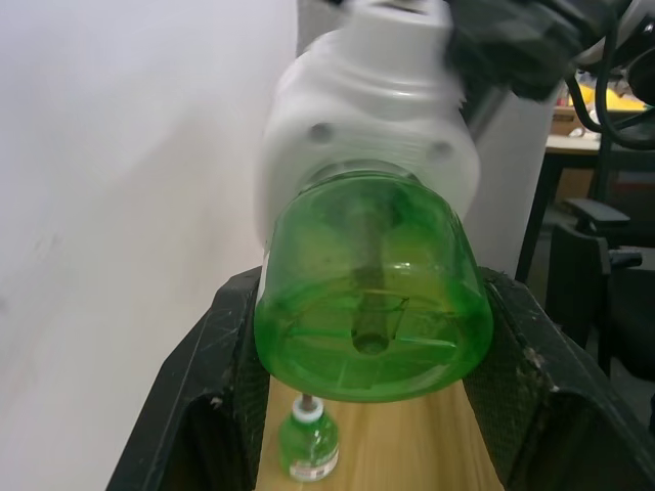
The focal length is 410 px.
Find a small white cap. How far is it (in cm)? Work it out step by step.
Pixel: (305, 416)
Opposite edges: (293, 409), (323, 411)
Span in the image = √((323 − 293)² + (411 − 409)²) = 30 px
Actual span ≈ 2.1 cm
Depth = focal length × actual span ÷ span in the image = 410 × 2.1 ÷ 30 = 28.7 cm
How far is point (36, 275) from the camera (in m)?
0.178
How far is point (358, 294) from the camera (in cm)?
6.4
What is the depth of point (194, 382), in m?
0.059
